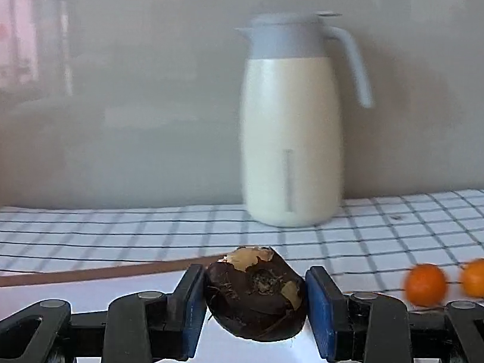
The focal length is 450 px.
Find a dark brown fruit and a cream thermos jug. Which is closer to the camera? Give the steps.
Dark brown fruit: pixel (256, 297), depth: about 13.6 cm
Cream thermos jug: pixel (292, 138), depth: about 55.3 cm
Comparison: 13.6 < 55.3
Closer: dark brown fruit
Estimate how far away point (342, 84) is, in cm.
65.0
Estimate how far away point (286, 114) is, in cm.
54.9
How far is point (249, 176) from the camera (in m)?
0.595
